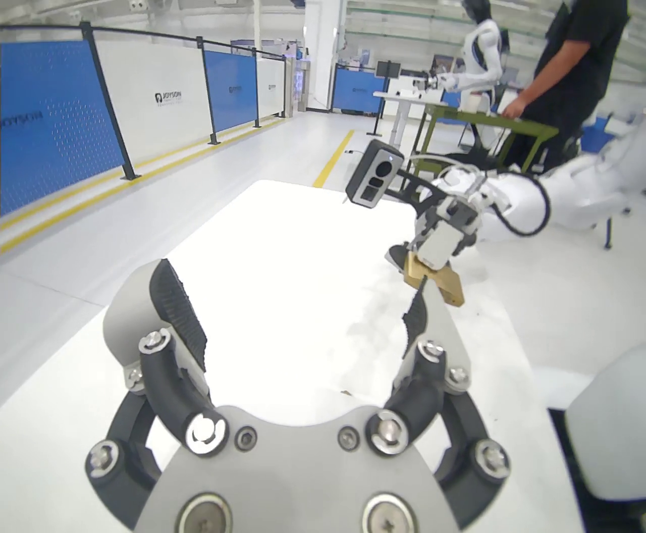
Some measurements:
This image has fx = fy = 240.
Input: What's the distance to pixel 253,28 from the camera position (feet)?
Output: 13.3
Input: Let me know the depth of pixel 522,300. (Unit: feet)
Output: 4.5
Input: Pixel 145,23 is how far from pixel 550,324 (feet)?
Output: 19.3
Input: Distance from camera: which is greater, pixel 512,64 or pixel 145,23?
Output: pixel 512,64
